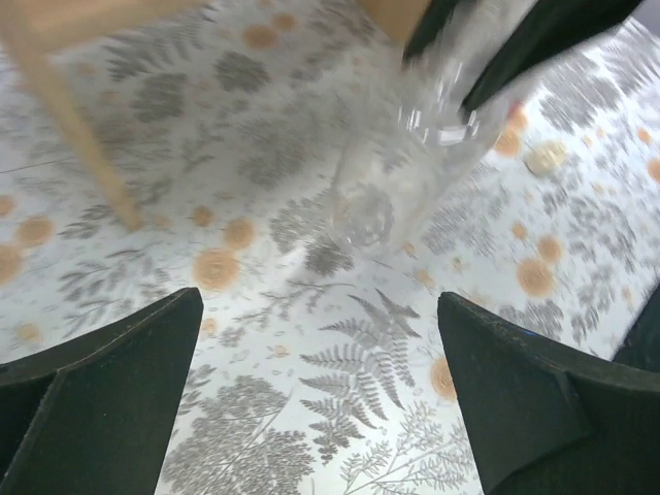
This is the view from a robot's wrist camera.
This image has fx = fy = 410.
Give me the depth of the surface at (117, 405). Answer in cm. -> The surface at (117, 405) sits about 9.1cm away.
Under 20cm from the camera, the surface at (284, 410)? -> Nope
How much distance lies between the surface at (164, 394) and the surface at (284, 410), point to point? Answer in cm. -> Just about 24.0cm.
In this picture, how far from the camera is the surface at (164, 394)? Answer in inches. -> The depth is 4.6in.
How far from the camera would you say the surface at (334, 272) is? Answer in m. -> That's 0.388m.
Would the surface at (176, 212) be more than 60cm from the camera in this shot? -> Nope
